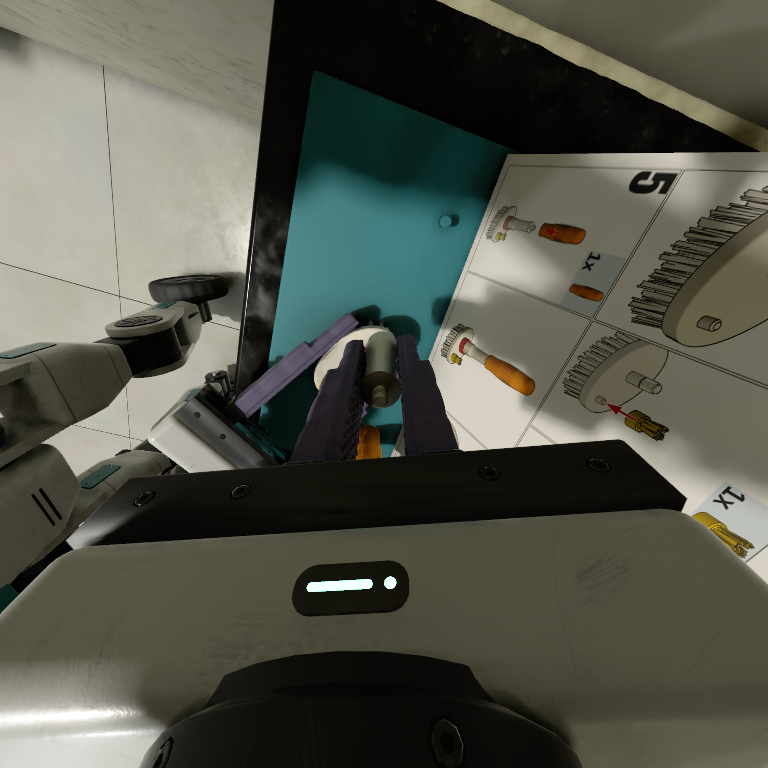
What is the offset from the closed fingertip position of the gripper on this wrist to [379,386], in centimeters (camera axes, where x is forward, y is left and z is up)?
(-5.0, 0.1, -2.1)

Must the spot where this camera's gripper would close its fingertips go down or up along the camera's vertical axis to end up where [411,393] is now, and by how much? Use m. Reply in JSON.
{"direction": "down", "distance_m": 0.024}

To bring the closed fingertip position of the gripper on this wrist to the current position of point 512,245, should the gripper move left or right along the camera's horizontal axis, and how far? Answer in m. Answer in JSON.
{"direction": "right", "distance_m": 0.094}

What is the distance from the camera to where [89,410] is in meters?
0.527

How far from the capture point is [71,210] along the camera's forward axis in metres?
0.954

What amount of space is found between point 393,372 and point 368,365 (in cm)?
1.7

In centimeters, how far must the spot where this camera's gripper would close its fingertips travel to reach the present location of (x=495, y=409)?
10.0

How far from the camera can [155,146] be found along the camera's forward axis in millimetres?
883

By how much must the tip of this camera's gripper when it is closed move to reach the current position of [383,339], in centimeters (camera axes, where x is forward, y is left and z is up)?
(-0.6, -0.1, 0.9)

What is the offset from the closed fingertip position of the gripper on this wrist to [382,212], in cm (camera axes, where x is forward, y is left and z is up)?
(4.2, 0.0, 11.8)

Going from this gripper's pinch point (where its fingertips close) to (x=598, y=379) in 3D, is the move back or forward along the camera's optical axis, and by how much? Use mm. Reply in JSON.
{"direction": "back", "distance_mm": 27}

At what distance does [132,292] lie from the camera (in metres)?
1.065

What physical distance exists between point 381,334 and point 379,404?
72 millimetres

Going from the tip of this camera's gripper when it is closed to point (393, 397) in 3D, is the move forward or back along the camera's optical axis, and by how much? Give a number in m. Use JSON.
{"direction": "back", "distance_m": 0.043}

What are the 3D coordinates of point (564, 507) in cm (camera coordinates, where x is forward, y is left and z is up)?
(6.1, -3.5, -2.4)

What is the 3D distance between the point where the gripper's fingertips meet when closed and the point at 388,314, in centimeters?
9.1

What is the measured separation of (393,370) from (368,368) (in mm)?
14

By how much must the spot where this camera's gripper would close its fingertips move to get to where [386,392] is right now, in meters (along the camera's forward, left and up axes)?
(-0.051, -0.003, -0.024)

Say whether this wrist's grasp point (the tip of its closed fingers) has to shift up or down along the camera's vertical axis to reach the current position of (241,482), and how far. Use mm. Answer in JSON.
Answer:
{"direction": "down", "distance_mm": 44}

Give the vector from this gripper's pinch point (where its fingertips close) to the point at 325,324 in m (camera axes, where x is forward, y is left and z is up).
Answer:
(0.083, 0.053, 0.036)
